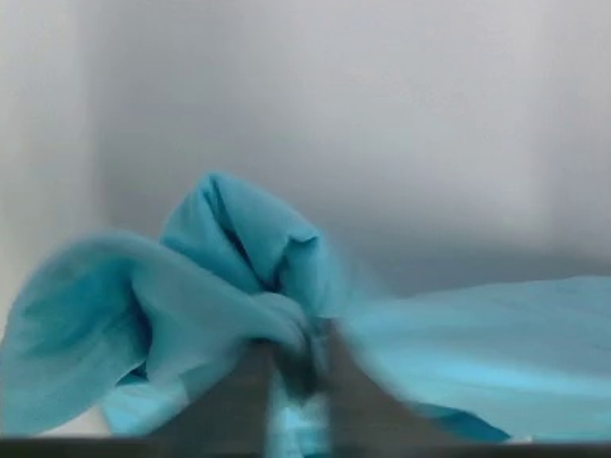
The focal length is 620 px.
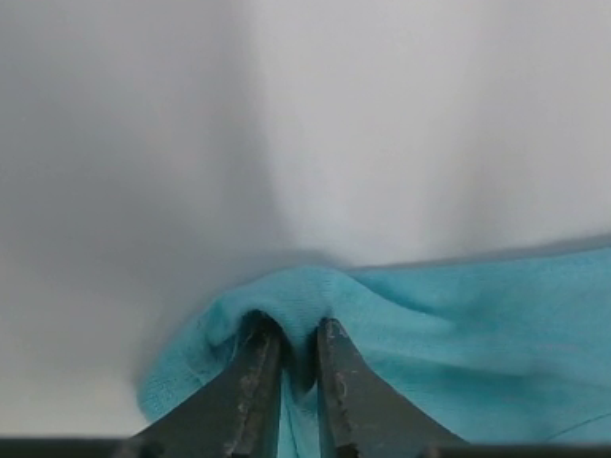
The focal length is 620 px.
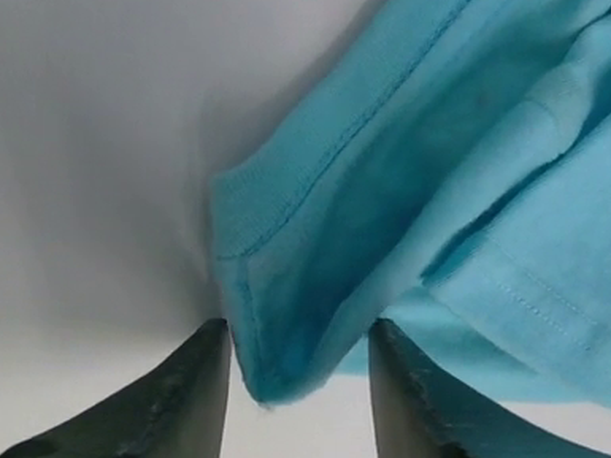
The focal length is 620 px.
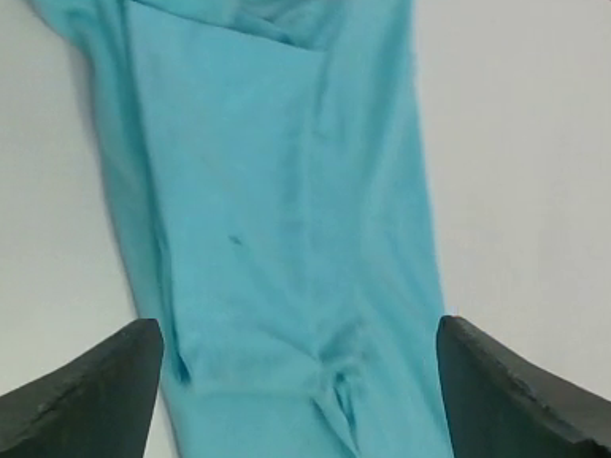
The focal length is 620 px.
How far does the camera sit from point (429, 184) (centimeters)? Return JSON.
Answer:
{"answer_cm": 39.3}
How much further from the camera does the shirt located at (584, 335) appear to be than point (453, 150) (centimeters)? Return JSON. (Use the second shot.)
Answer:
{"answer_cm": 3.4}
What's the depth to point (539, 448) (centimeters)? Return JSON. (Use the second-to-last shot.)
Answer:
{"answer_cm": 7.3}
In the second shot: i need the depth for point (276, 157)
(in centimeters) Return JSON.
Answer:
{"answer_cm": 14.1}
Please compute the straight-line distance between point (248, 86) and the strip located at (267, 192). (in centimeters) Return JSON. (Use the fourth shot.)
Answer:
{"answer_cm": 5.2}
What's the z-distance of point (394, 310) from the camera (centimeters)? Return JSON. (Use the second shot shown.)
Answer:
{"answer_cm": 16.6}
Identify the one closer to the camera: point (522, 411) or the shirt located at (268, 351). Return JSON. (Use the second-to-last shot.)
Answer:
{"answer": "shirt located at (268, 351)"}
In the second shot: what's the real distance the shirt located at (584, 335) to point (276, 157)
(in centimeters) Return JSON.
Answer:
{"answer_cm": 11.5}
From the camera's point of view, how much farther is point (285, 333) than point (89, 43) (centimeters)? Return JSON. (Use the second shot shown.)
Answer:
{"answer_cm": 3.0}
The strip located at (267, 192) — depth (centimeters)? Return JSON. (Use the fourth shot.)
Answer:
{"answer_cm": 30.8}
